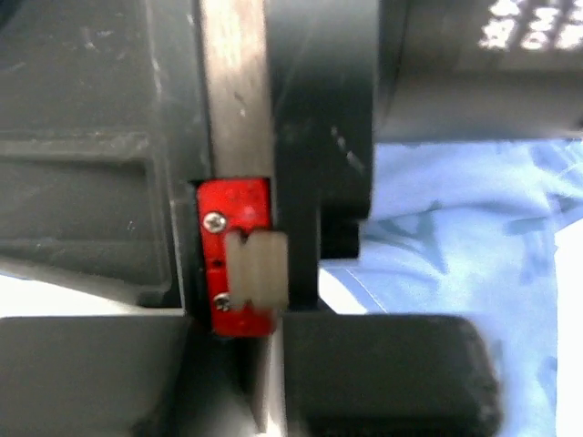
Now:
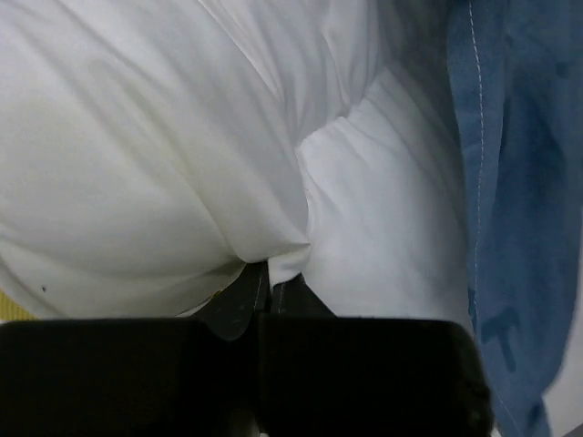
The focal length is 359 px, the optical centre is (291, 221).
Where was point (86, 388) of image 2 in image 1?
on the gripper
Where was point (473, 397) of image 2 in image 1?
on the gripper
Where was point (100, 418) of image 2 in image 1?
on the gripper
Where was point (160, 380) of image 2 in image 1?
on the gripper
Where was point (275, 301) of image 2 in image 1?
on the gripper
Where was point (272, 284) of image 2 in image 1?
on the gripper
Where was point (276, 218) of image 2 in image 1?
out of view
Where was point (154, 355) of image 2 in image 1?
on the gripper
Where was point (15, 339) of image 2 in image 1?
on the gripper
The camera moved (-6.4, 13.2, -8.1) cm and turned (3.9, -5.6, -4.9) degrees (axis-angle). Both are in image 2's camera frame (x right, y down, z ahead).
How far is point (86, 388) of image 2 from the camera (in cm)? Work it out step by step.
Same point in image 1: it moves with the camera, so can't triangulate
Depth by eye ≈ 3.0 cm
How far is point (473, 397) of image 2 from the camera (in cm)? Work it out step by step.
Same point in image 1: it moves with the camera, so can't triangulate
Depth by eye ≈ 3.0 cm
